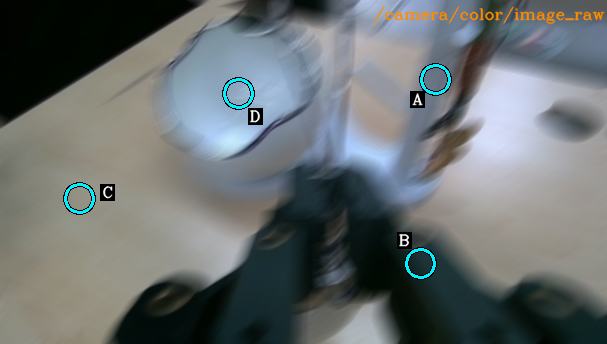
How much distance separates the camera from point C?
28.2 centimetres

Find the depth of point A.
18.7 centimetres

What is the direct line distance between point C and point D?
17.4 centimetres

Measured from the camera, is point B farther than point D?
no

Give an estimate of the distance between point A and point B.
15.5 centimetres

